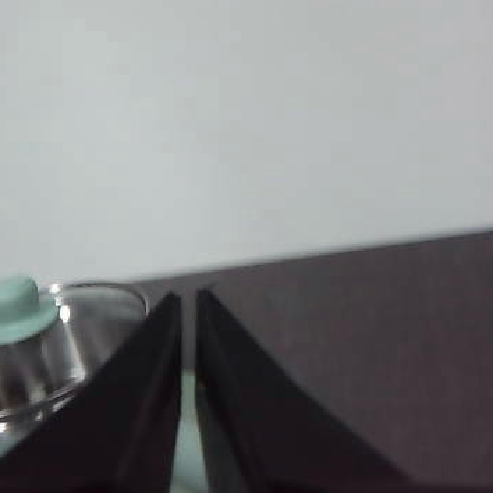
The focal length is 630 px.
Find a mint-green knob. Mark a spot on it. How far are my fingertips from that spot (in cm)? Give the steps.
Where the fingertips would meet: at (190, 313), depth ≈ 12.3 cm
Mint-green knob: at (21, 314), depth ≈ 38.2 cm
Ahead = object depth - fingertip depth = 38.2 - 12.3 = 25.9 cm
Right of the fingertips ≈ -10.0 cm
Down from the fingertips ≈ 6.3 cm
Straight-line distance = sqrt(ahead^2 + right^2 + down^2) = sqrt(25.9^2 + (-10.0)^2 + 6.3^2) = 28.5 cm
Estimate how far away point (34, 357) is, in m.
0.364
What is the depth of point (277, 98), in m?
0.747
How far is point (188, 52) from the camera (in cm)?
75.8
